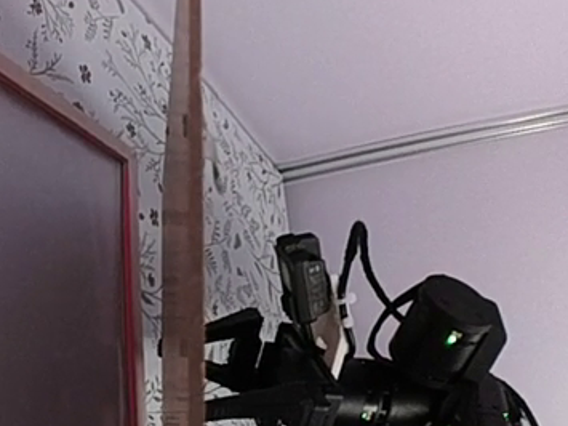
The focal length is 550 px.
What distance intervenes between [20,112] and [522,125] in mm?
892

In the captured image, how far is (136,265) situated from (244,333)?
0.099 metres

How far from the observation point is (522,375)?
0.852 metres

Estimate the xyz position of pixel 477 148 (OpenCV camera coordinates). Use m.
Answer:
(0.365, -0.123, 0.984)

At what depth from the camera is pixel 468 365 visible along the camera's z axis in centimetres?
35.6

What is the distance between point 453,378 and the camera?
361 millimetres

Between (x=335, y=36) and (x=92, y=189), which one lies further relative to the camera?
(x=335, y=36)

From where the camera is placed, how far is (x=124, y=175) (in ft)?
1.374

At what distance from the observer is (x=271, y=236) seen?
844mm

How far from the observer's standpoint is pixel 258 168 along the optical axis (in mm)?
856

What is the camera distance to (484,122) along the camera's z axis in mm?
969

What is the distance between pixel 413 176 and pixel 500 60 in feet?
0.952

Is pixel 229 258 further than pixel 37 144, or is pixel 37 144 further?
pixel 229 258

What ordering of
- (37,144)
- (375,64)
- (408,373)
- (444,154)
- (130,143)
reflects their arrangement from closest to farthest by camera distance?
1. (37,144)
2. (408,373)
3. (130,143)
4. (375,64)
5. (444,154)

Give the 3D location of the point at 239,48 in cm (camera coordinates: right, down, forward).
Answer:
(-5.4, -21.3, 68.7)

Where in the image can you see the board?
[188, 197]

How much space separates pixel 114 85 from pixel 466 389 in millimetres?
379

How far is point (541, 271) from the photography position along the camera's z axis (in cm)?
89.2
